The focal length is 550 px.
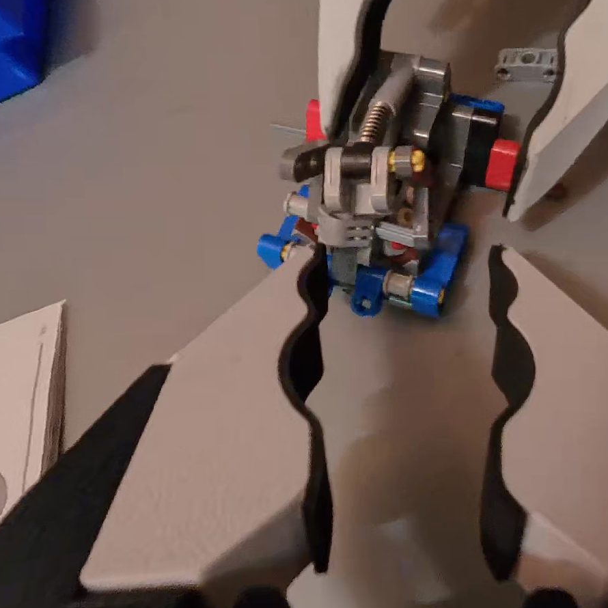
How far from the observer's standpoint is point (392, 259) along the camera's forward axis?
0.520ft

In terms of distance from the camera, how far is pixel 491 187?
0.166m

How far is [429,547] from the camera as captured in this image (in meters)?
0.144

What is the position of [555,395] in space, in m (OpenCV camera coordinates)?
(0.041, 0.015, 0.081)

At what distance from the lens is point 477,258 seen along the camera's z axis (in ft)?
0.548

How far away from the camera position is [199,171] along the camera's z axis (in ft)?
0.769

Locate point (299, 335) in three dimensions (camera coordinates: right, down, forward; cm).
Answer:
(0.1, 0.6, 10.3)

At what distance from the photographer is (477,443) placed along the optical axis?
148 millimetres

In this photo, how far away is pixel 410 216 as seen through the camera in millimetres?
147

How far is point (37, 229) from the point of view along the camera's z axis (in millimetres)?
262

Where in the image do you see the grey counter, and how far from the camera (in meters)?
[179, 79], 0.261 meters
